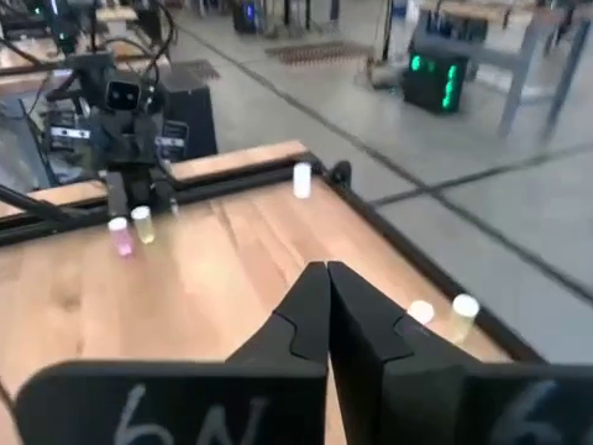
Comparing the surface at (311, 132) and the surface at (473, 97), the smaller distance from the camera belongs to the surface at (311, 132).
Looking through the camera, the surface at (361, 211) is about 29.3 inches away.
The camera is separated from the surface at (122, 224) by 24.8 inches.
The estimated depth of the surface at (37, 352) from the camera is 19.3 inches.
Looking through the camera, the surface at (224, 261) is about 25.2 inches away.
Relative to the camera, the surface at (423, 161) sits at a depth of 123.5 inches.
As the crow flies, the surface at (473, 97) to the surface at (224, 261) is 179.6 inches.
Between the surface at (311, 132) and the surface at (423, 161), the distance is 40.1 inches.
